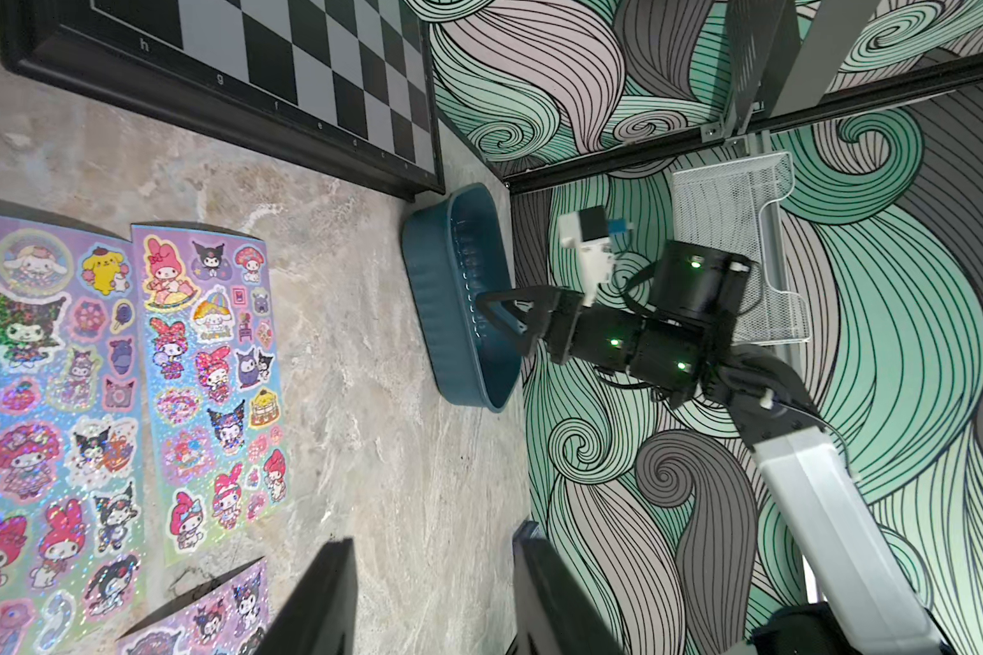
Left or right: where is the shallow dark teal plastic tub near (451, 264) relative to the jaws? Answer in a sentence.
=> To reach the shallow dark teal plastic tub near (451, 264), the hand has to go right.
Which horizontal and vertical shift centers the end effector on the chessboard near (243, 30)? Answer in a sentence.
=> To point right at the chessboard near (243, 30), I need to shift 11.5 centimeters to the left and 11.3 centimeters up.
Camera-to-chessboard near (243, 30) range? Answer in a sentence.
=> The camera is separated from the chessboard near (243, 30) by 25.6 centimeters.
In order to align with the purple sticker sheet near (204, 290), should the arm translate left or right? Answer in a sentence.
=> With the gripper as reference, the purple sticker sheet near (204, 290) sits to the left.
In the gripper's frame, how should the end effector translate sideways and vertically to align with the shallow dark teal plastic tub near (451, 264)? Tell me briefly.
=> Shift 1.5 centimeters to the right and 6.4 centimeters down.
